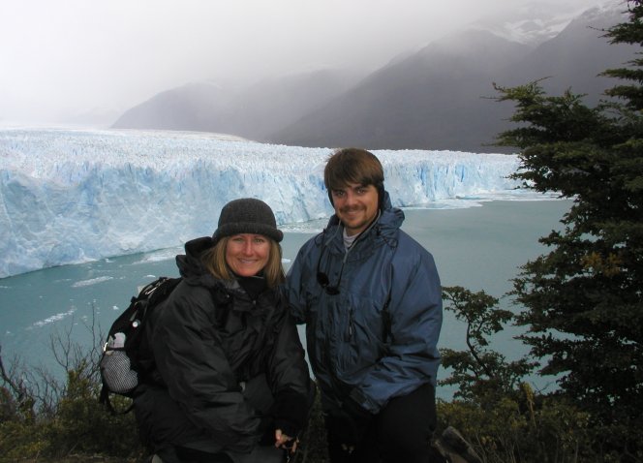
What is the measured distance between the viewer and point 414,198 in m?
17.0

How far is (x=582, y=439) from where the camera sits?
1.83 metres

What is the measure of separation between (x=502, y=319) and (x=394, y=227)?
234cm

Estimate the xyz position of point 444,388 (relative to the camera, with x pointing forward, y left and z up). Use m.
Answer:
(5.07, -1.36, -1.74)

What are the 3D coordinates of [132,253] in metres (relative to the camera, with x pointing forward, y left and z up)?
(10.60, 4.38, -0.50)

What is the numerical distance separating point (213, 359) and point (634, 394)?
225 cm

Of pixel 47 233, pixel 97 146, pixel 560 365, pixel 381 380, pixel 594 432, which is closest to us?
pixel 381 380

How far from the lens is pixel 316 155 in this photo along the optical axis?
1623 cm

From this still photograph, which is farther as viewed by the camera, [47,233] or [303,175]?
[303,175]

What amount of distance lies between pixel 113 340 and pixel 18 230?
936 cm

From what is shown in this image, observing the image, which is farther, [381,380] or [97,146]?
[97,146]

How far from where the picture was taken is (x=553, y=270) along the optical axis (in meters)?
2.78

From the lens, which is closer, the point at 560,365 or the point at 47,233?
the point at 560,365

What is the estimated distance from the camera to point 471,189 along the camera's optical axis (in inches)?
770

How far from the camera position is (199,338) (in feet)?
4.39

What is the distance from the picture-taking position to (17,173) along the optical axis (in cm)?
912

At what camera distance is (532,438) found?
184cm

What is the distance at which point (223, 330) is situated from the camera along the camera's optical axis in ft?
4.72

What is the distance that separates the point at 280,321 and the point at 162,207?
10.2 m

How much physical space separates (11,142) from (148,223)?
4.61 m

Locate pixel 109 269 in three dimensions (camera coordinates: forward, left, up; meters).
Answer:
(9.44, 4.36, -0.79)

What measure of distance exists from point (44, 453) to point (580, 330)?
2775mm

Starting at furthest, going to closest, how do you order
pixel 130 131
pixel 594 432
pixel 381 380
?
pixel 130 131, pixel 594 432, pixel 381 380
